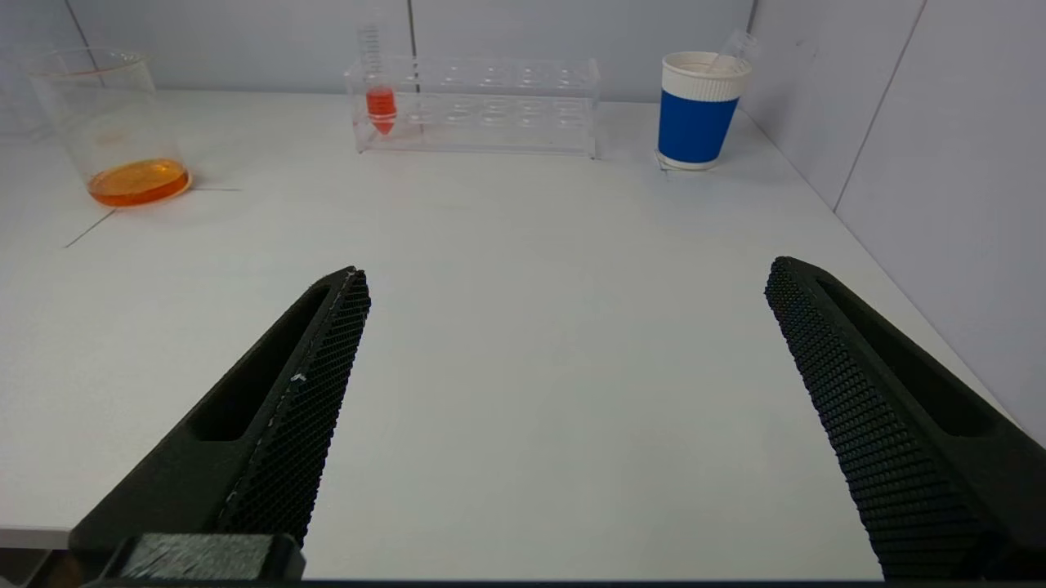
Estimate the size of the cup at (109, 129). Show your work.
Real size: about 14.3 cm
Opposite edges: (77, 48), (139, 203)
Apparent size = sqrt((139 - 77)^2 + (203 - 48)^2) = 167 px
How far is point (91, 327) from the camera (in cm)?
31.7
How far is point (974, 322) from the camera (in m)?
0.31
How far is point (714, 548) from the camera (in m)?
0.22
